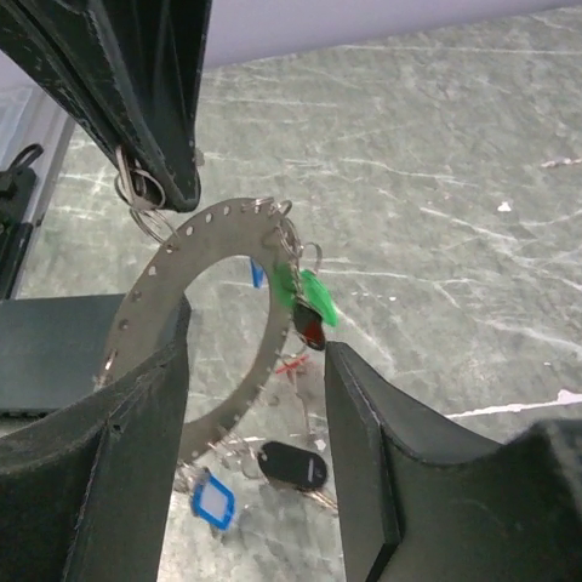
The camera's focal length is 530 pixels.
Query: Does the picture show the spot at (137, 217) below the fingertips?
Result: nope
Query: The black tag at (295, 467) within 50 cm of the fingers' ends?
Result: yep
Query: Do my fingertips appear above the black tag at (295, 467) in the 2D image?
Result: yep
